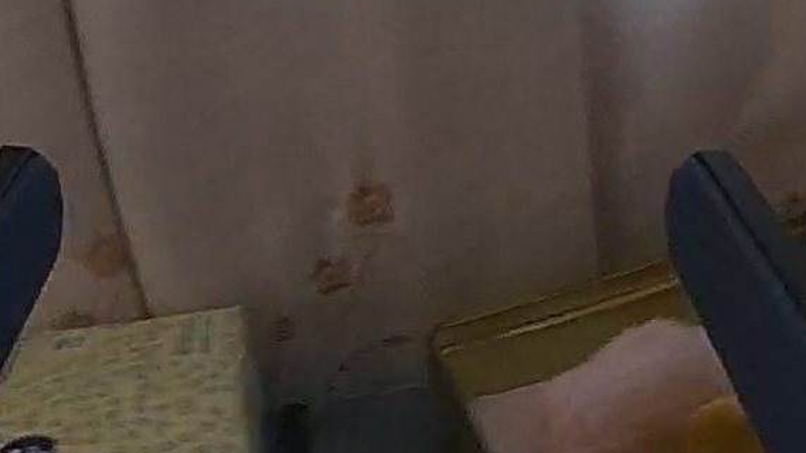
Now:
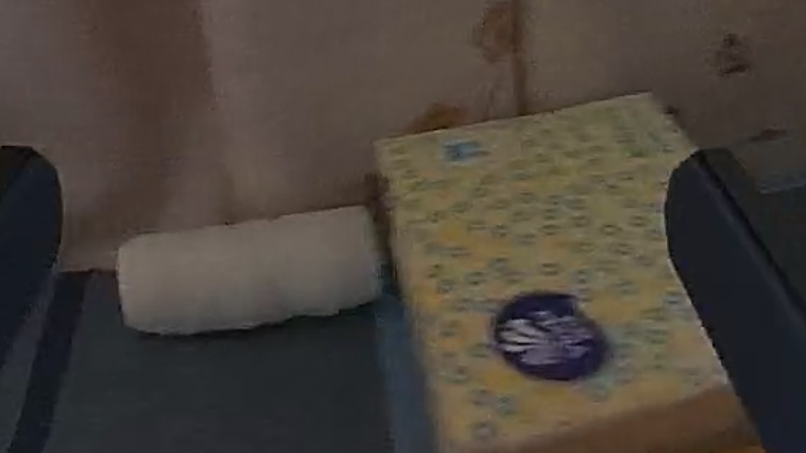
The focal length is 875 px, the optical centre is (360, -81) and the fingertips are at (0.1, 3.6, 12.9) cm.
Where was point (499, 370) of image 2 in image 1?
out of view
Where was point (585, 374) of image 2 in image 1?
out of view
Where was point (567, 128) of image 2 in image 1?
[148, 330]
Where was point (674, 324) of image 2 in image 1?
out of view
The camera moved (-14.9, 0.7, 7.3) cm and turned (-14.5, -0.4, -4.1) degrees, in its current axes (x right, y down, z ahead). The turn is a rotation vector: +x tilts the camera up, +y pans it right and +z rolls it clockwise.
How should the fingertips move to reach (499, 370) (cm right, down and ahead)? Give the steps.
Same point in image 1: out of view, so can't triangulate
Depth ≈ 16.4 cm
Right of the camera ≈ 2.9 cm
Down from the camera ≈ 9.4 cm
From the fingertips = (right, down, depth) - fingertips = (2.9, 9.4, 16.4) - (0.1, 3.6, 12.9) = (2.8, 5.8, 3.5) cm
If I closed now, would that point be between the fingertips? no
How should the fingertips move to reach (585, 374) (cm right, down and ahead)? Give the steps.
Same point in image 1: out of view, so can't triangulate
Depth ≈ 15.8 cm
Right of the camera ≈ 4.6 cm
Down from the camera ≈ 9.4 cm
From the fingertips = (right, down, depth) - fingertips = (4.6, 9.4, 15.8) - (0.1, 3.6, 12.9) = (4.5, 5.8, 2.9) cm
If I closed now, would that point be between the fingertips? no
